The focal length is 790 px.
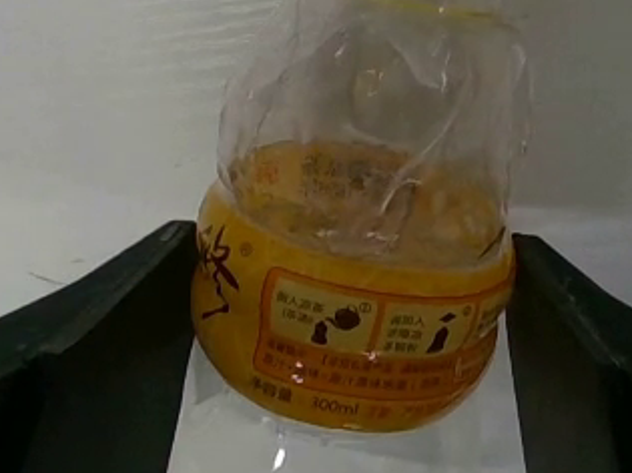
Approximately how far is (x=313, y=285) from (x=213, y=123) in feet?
0.209

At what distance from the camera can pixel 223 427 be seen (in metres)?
0.147

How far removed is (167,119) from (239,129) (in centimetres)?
4.5

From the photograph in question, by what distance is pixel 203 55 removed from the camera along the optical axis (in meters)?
0.160

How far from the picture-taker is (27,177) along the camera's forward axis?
0.185 meters

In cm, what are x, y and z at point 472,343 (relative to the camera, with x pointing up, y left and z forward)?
(-1.7, -2.5, 12.5)

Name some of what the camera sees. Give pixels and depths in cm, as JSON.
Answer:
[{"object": "yellow-capped bottle", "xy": [368, 253], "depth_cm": 11.7}]

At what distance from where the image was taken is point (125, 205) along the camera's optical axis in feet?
0.600

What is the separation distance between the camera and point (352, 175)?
0.119 meters

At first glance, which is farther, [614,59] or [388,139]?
[614,59]

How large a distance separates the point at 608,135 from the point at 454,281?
0.055 m

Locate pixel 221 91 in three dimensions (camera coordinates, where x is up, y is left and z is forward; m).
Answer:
(0.030, 0.019, 0.163)

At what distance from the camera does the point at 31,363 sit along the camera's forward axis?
0.086 meters

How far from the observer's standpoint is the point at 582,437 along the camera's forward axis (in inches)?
3.63

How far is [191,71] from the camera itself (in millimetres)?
163

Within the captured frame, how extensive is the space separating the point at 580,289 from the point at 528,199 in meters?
0.055

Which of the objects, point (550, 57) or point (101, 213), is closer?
point (550, 57)
